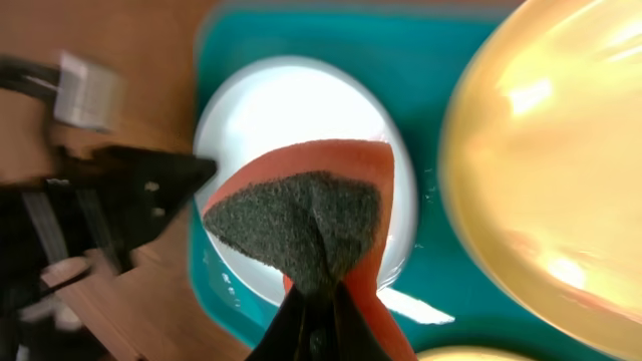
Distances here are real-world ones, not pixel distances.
- the point at (566, 118)–the point at (598, 240) distance: 0.06 meters
- the point at (617, 211) range from camera: 0.16 meters
- camera proximity the point at (571, 38) vs the point at (409, 16): the point at (571, 38)
- real distance the point at (538, 298) to the point at (409, 16): 0.18 meters
- d(the point at (617, 211), the point at (571, 38)): 0.09 meters
- the point at (538, 298) distance from viewpoint: 0.18 meters
- the point at (598, 240) z-depth: 0.16 meters
- the point at (566, 118) depth: 0.16 meters
